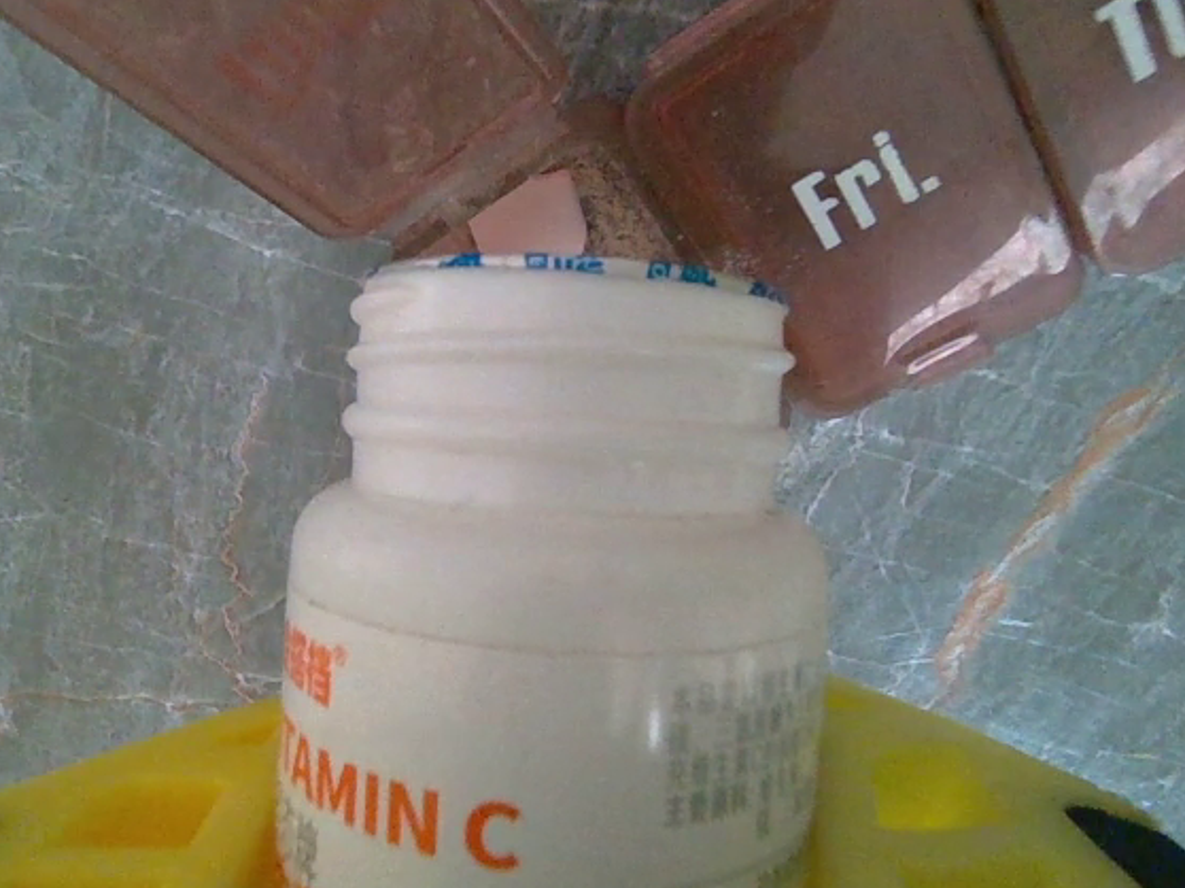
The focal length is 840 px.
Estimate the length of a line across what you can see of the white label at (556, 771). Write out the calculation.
True size ≈ 4.1 cm
Opposite edges: (281, 753), (815, 788)
Size in pixels = √((815 - 281)² + (788 - 753)²) = 535 px
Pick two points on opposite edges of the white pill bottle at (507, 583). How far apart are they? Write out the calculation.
True size ≈ 4.2 cm
Opposite edges: (289, 583), (825, 583)
Size in pixels = 825 - 289 = 536 px
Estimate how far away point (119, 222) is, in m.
0.11
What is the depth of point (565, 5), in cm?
8.8
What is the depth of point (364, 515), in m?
0.06
